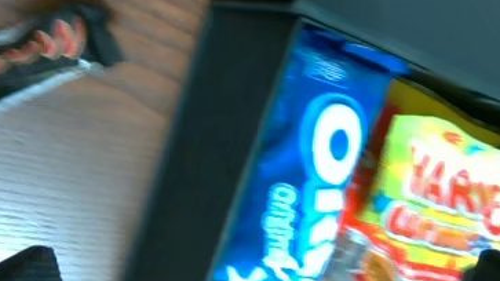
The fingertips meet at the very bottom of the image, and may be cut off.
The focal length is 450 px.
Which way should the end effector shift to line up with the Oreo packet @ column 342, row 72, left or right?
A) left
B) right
B)

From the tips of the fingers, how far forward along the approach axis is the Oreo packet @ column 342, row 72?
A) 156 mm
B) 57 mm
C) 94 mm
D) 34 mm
C)

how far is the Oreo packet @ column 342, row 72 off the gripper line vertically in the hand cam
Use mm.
up 9 mm

